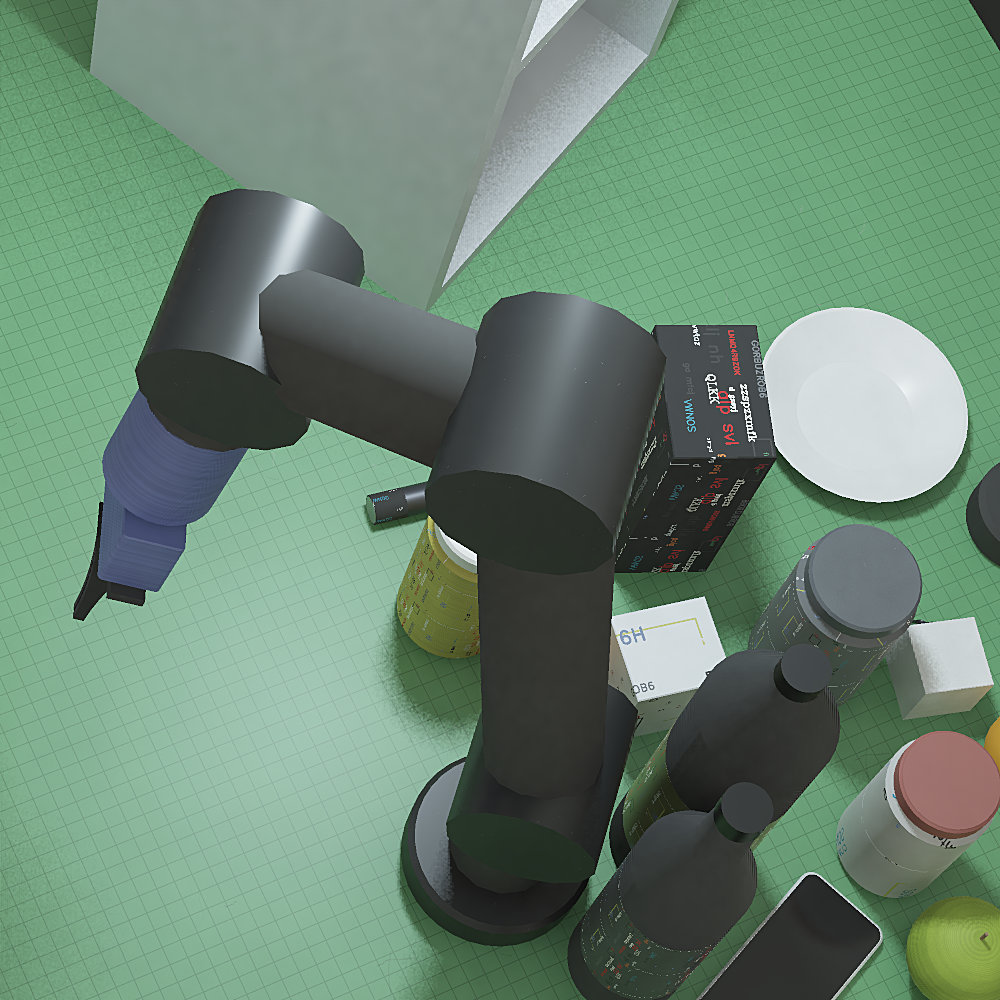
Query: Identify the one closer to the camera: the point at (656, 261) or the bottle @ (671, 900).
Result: The bottle @ (671, 900).
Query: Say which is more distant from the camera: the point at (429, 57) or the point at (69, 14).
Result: The point at (69, 14).
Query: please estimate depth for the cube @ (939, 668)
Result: 1.95 meters.
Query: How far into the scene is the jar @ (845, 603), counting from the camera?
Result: 1.85 meters.
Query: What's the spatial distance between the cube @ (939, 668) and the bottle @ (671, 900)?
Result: 0.36 meters.
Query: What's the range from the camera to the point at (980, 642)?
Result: 1.96 meters.
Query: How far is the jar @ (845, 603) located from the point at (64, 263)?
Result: 0.60 meters.
